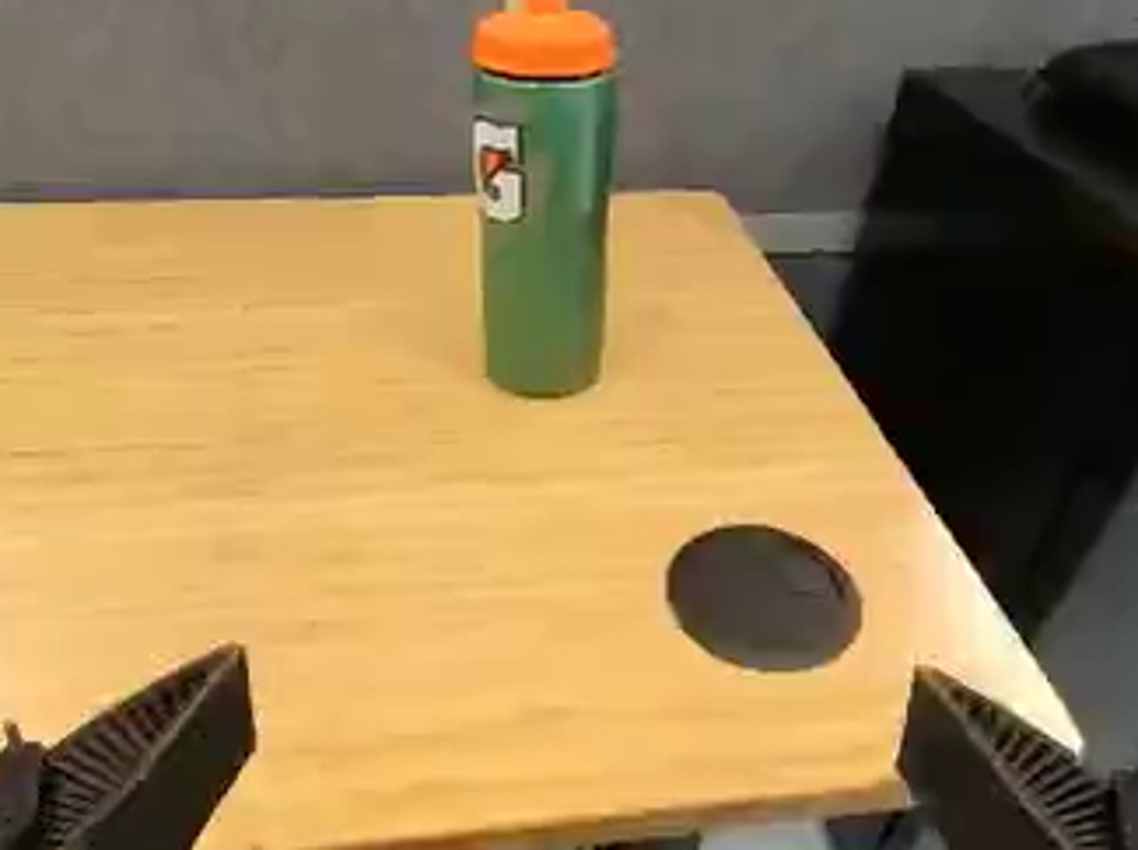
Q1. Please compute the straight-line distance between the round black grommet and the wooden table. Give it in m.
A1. About 0.395 meters.

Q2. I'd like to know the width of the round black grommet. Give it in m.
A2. About 0.096 meters.

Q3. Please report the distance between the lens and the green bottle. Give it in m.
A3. About 0.465 meters.

